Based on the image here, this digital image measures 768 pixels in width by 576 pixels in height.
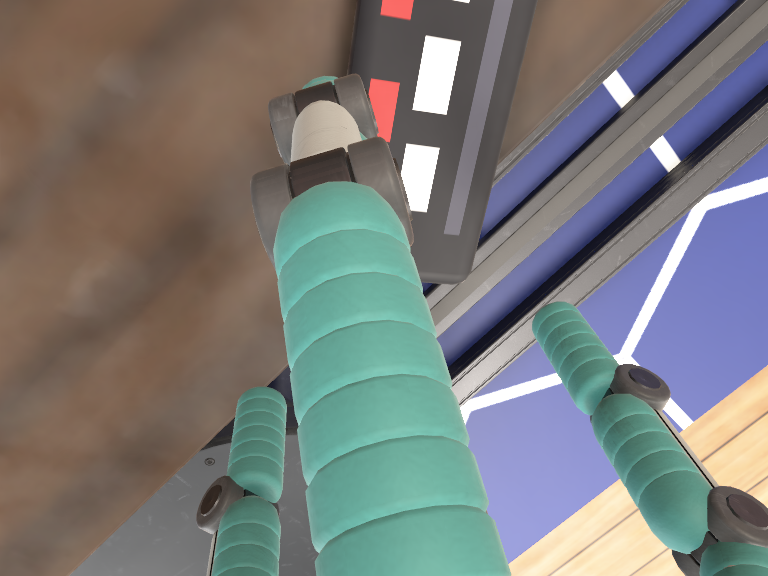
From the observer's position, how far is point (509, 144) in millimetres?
214

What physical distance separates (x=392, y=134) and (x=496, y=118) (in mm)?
34

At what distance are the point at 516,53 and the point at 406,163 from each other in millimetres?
47

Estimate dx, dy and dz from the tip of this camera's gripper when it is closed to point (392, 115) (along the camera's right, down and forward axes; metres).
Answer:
(0.001, -0.059, 0.014)

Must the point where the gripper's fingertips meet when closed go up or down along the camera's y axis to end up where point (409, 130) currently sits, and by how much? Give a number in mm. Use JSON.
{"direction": "up", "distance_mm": 55}

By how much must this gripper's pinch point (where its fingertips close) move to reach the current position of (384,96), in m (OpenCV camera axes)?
(-0.001, -0.064, 0.011)

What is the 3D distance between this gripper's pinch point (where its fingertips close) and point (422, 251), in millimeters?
42

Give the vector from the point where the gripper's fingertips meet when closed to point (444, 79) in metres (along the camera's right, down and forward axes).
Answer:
(0.017, -0.069, 0.011)

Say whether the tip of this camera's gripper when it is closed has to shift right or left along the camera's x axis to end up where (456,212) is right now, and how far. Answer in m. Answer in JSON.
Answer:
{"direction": "right", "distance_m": 0.024}

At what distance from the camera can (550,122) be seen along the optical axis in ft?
2.10

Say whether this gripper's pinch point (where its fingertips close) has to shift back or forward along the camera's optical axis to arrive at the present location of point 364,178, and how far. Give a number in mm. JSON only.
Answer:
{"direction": "back", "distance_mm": 104}

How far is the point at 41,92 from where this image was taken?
0.18 m

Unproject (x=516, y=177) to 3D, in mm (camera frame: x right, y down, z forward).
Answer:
(150, -125, 689)

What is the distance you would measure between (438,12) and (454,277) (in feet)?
0.29

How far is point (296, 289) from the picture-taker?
63 mm

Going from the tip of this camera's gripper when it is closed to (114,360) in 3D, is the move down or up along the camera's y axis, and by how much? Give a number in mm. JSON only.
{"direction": "down", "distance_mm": 22}

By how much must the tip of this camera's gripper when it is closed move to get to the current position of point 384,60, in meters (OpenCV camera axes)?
(-0.001, -0.073, 0.006)

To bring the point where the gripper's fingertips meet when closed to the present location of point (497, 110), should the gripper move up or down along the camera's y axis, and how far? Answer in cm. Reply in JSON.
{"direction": "up", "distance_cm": 6.2}

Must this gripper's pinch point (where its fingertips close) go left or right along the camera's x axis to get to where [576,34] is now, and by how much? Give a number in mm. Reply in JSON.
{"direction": "right", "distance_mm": 62}

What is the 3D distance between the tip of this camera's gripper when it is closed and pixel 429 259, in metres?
0.04
